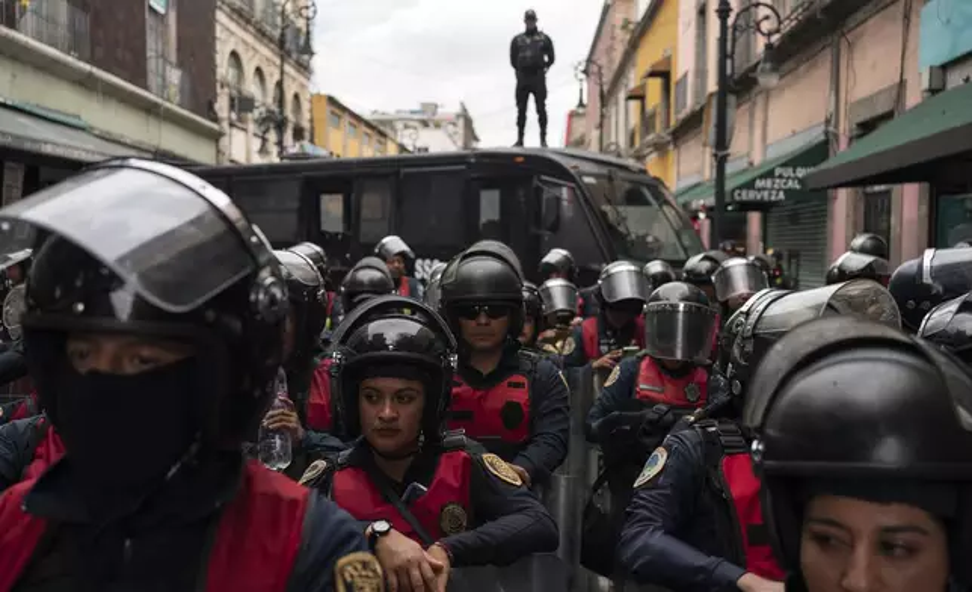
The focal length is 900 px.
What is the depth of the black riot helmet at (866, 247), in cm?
773.8
